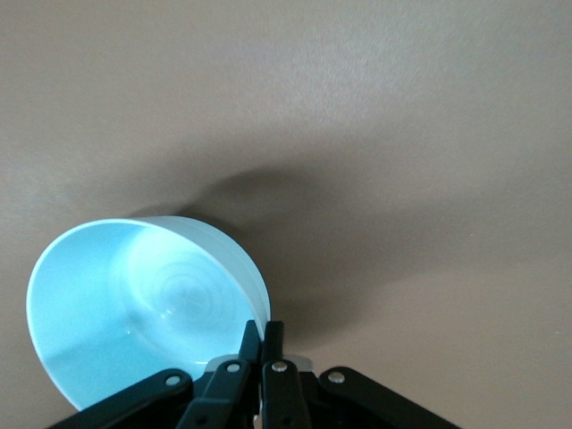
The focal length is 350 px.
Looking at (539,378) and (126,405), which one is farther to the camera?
(539,378)

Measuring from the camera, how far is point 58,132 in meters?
0.188

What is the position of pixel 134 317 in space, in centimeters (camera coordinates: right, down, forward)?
(-9.1, 6.0, 20.3)

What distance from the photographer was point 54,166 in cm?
19.3

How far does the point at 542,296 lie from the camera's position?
202 millimetres

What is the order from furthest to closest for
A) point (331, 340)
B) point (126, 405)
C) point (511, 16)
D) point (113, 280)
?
point (331, 340) > point (113, 280) > point (511, 16) > point (126, 405)

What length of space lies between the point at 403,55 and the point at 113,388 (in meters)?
0.224

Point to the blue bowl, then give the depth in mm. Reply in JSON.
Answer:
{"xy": [134, 304], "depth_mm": 203}

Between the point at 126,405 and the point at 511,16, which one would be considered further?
the point at 511,16

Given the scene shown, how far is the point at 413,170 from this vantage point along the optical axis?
0.186 meters

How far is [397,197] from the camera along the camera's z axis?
19.0 centimetres

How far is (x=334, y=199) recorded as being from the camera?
0.630 feet

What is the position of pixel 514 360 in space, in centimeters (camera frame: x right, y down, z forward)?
(14.2, 9.1, 21.5)

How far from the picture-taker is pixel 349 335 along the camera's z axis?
21.4cm

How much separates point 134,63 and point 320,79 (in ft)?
0.315

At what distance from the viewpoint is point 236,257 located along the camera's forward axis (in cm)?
16.8

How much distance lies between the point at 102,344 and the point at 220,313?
0.064 meters

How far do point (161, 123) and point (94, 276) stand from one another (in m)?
0.089
